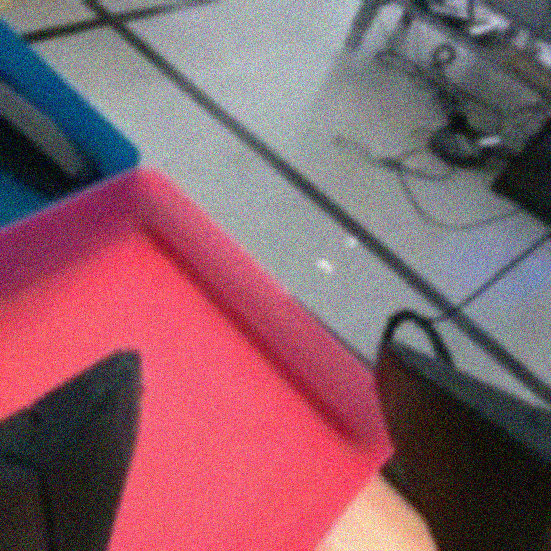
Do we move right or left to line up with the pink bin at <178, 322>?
left
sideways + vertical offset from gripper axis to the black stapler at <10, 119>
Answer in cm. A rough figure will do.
left: 17, then up: 4
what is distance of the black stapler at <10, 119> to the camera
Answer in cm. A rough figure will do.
38
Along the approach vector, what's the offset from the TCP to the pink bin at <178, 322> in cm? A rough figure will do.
24
